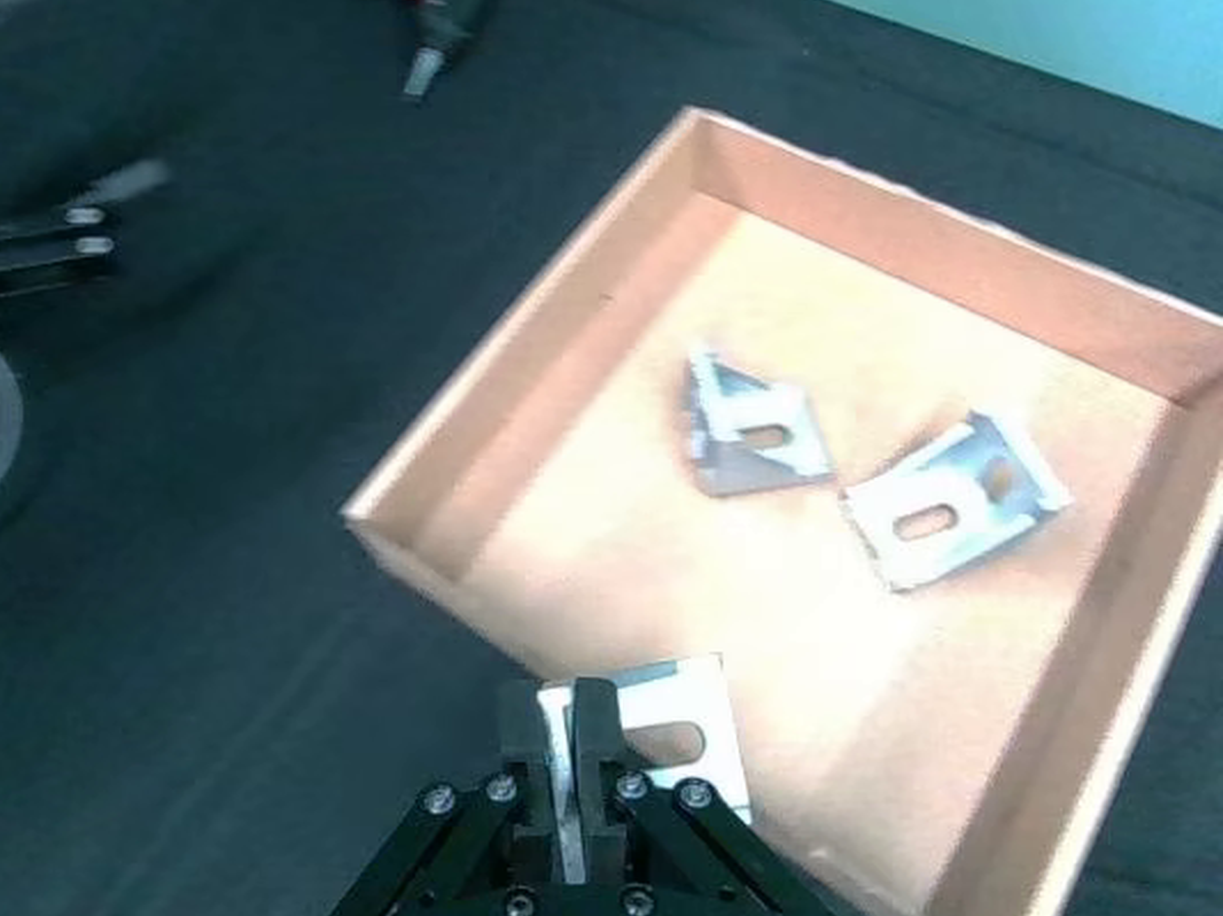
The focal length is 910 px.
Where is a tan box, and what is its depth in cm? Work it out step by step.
Pixel: (939, 731)
Edges: (462, 369), (1162, 669)
Size in the image = sqrt((1162 - 462)^2 + (669 - 369)^2) = 762 px
True size: about 20.4 cm
Distance from the camera = focal length * true size / size in the image = 910 * 20.4 / 762 = 24.4 cm
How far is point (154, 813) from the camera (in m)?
0.271
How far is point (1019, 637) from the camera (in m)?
0.267
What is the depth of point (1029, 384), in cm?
30.9
